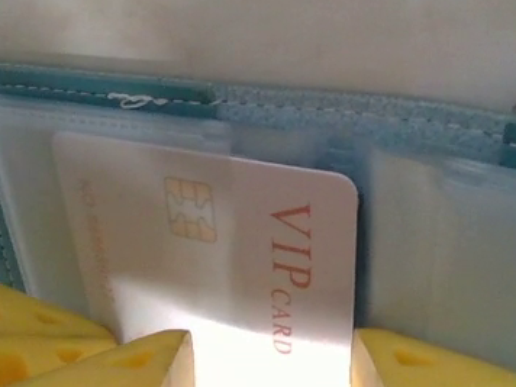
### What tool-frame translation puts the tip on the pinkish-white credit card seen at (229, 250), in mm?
Left 7 mm; up 15 mm; forward 9 mm.

